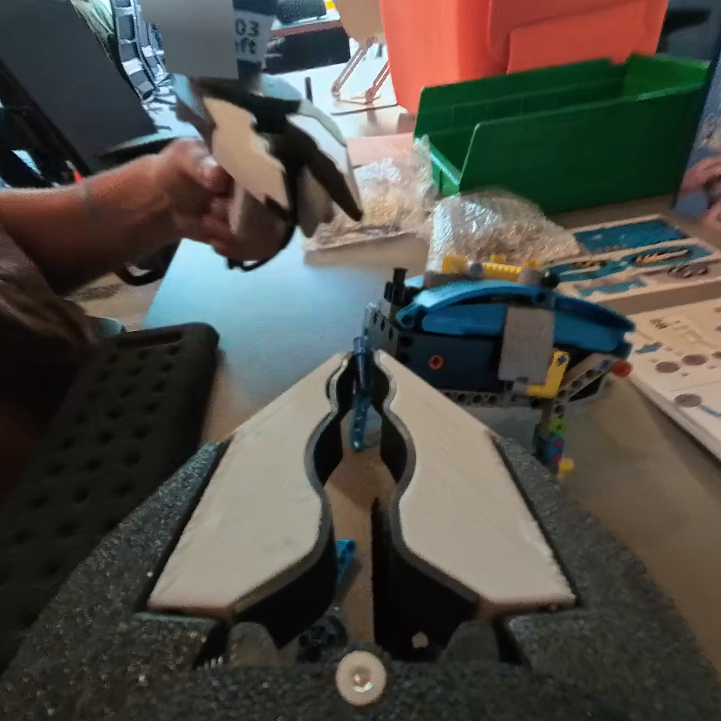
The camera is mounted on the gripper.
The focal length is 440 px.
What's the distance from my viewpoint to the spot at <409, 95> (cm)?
84.3 cm.
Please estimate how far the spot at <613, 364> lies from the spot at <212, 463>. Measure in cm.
18.9 cm.
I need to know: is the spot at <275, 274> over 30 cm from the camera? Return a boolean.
True
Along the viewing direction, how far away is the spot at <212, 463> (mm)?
87 mm.
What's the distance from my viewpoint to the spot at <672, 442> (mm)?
245 mm.
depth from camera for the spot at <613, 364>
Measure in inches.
8.0 in.
